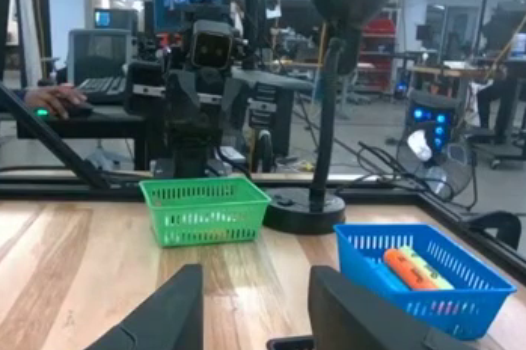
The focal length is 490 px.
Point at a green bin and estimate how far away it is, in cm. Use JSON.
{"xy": [207, 210], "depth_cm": 58.4}
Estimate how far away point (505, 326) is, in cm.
44.9
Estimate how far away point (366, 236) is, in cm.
53.2
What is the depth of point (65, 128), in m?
1.121
